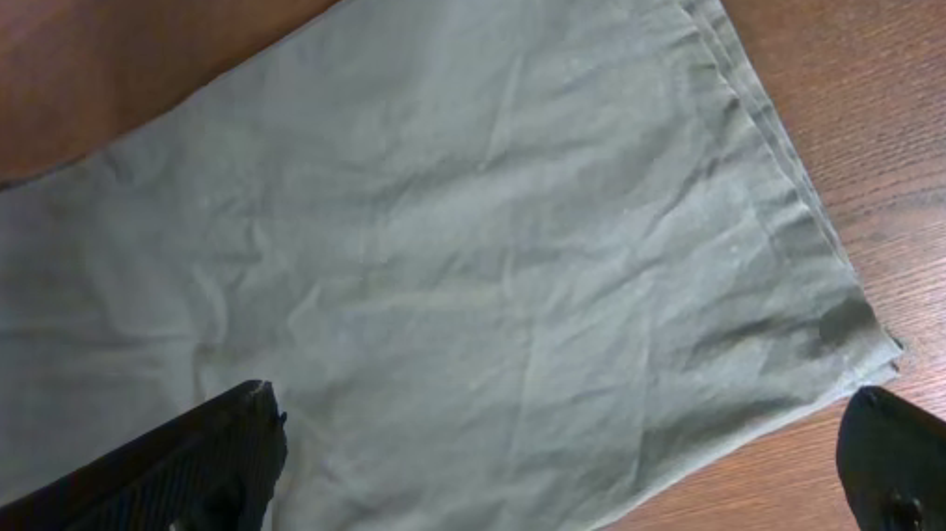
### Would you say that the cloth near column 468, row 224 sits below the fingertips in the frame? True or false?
False

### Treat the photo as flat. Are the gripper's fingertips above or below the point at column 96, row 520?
Above

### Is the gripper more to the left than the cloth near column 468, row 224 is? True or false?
False

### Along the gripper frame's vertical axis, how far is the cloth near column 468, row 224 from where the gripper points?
Down: 0.066m

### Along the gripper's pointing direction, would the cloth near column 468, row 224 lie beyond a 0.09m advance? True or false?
True

